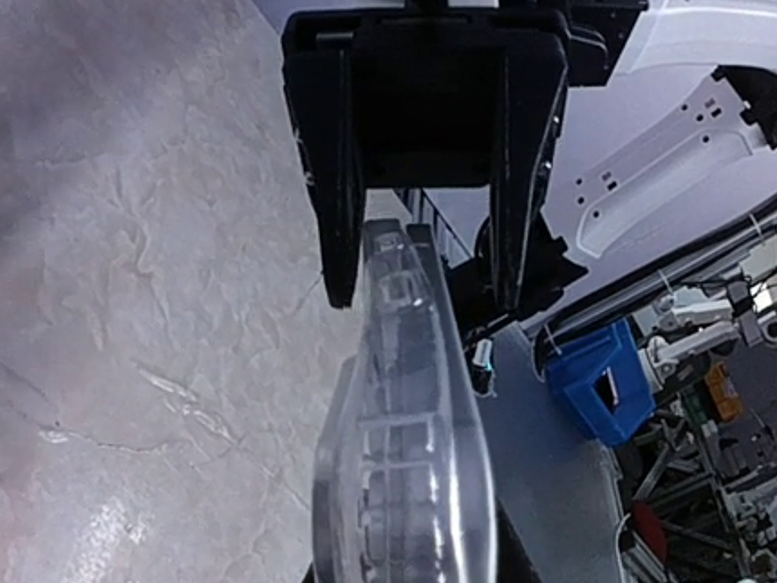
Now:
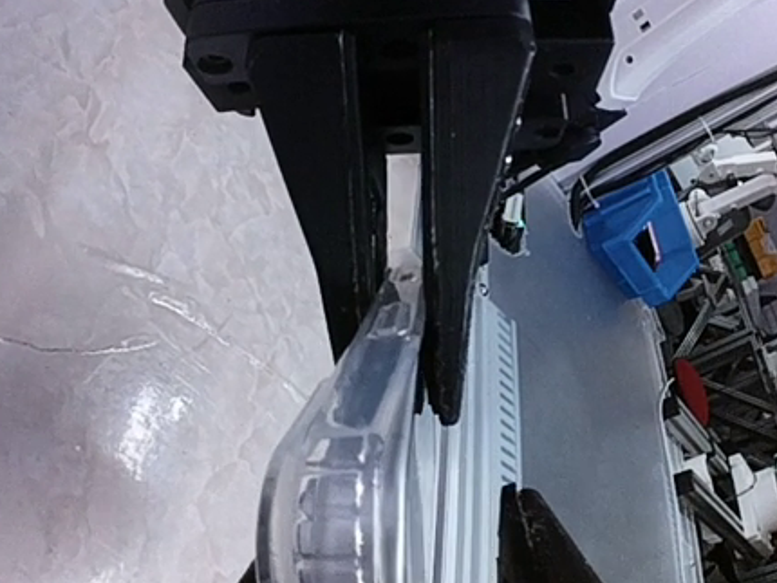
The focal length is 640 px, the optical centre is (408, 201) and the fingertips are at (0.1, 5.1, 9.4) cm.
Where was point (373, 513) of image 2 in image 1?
[451, 508]
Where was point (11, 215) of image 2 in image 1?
[76, 328]
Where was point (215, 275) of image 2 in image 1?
[236, 396]
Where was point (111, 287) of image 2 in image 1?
[154, 398]
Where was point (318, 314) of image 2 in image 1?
[317, 435]
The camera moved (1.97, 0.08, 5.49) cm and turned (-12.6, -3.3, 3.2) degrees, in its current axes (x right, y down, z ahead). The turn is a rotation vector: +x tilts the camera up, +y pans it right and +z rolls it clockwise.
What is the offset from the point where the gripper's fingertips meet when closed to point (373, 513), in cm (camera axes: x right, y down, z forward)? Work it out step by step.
Same point in image 1: (451, 508)
Lens distortion: too large to triangulate
Depth ~ 5.8 cm
Right of the camera ~ -0.3 cm
Down from the camera ~ 3.1 cm
Offset = (right, down, depth) - fingertips = (-0.3, 3.1, 5.8) - (0.1, 5.1, 9.4) = (-0.4, -2.0, -3.6) cm
Would closing now pinch that exact spot? no
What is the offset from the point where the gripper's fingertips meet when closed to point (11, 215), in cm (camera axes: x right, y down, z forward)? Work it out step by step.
Same point in image 1: (76, 328)
Lens distortion: too large to triangulate
Depth ~ 20.1 cm
Right of the camera ~ -14.4 cm
Down from the camera ~ 0.5 cm
Offset = (right, down, depth) - fingertips = (-14.4, 0.5, 20.1) - (0.1, 5.1, 9.4) = (-14.5, -4.6, 10.7) cm
Would closing now pinch that exact spot? no
